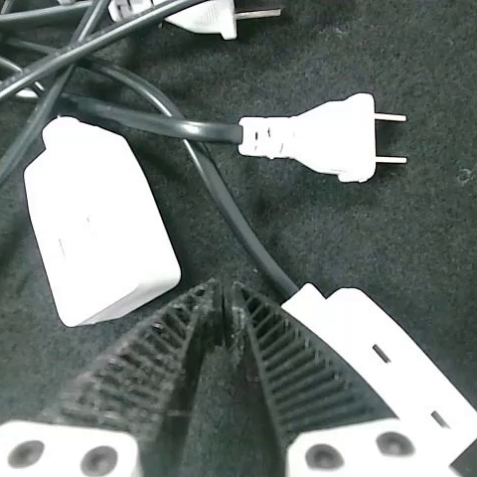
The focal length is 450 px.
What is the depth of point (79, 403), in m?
0.087
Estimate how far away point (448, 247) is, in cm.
13.0
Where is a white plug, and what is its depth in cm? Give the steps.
Location: (105, 248)
Edge pixels: (61, 117), (126, 313)
Size in the image = √((126 − 61)² + (313 − 117)²) = 206 px
Actual size ≈ 5.5 cm
Distance = focal length × actual size / size in the image = 450 × 5.5 / 206 = 12.0 cm
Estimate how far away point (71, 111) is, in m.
0.135
